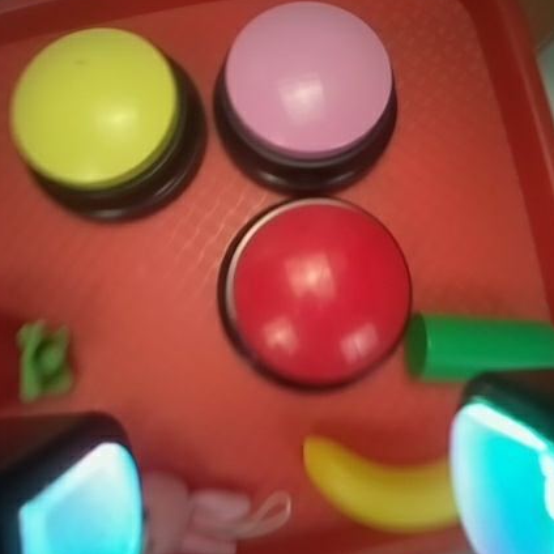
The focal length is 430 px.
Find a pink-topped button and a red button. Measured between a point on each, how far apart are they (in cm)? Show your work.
Pink-topped button: pixel (303, 94), depth ≈ 17.1 cm
Red button: pixel (315, 278), depth ≈ 16.1 cm
Gap in the image plane ≈ 7.4 cm
Depth gap = 17.1 - 16.1 = 1.0 cm
Distance = √(gap in the image plane² + depth gap²) = √(7.4² + 1.0²) = 7.5 cm
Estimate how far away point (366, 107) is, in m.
0.17
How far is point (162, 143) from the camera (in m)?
0.17
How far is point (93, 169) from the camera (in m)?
0.17
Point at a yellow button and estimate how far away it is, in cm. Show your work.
Pixel: (94, 101)
Edges: (24, 156), (166, 61)
Apparent span = √((166 - 24)² + (156 - 61)²) = 171 px
True span ≈ 7.0 cm
Depth = focal length · true span / apparent span = 430 · 7.0 / 171 = 17.6 cm
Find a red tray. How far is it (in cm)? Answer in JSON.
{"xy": [469, 187], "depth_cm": 20.6}
